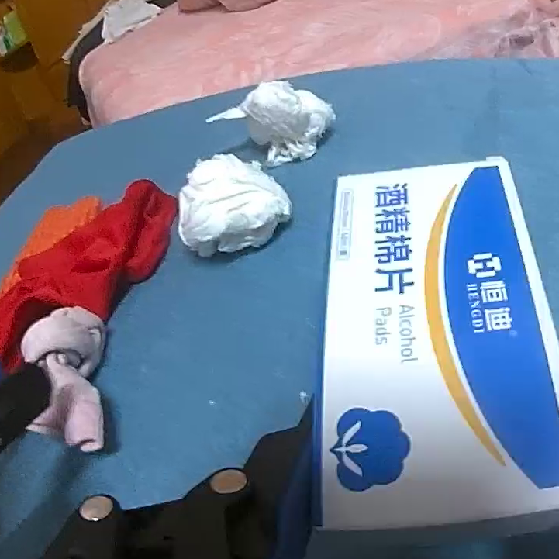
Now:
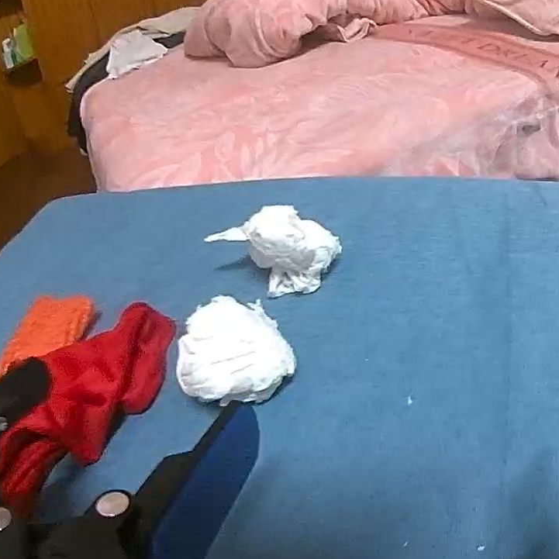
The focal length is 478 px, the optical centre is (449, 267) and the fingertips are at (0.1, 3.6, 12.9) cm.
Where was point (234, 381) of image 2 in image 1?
[230, 218]
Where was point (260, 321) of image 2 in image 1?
[257, 171]
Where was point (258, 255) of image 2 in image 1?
[256, 128]
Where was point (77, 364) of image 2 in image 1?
[83, 241]
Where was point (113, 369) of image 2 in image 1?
[117, 235]
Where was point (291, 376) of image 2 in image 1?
[287, 220]
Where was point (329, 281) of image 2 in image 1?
[324, 148]
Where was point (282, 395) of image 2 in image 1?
[280, 240]
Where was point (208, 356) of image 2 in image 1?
[206, 197]
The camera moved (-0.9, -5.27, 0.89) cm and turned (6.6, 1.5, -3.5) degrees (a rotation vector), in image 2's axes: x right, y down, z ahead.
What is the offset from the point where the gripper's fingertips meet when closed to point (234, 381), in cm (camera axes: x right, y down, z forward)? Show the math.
In image 1: (230, 218)
Lens distortion: too large to triangulate
Depth ≈ 18.4 cm
Right of the camera ≈ -9.1 cm
Down from the camera ≈ 4.8 cm
Offset = (right, down, depth) − fingertips = (-9.1, 4.8, 18.4) − (0.1, 3.6, 12.9) = (-9.2, 1.2, 5.5) cm
If I closed now, would that point be between the fingertips? no
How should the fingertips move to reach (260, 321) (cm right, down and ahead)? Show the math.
In image 1: (257, 171)
Lens distortion: too large to triangulate
Depth ≈ 20.9 cm
Right of the camera ≈ -8.8 cm
Down from the camera ≈ 2.5 cm
Offset = (right, down, depth) − fingertips = (-8.8, 2.5, 20.9) − (0.1, 3.6, 12.9) = (-8.9, -1.1, 8.0) cm
If I closed now, would that point be between the fingertips? no
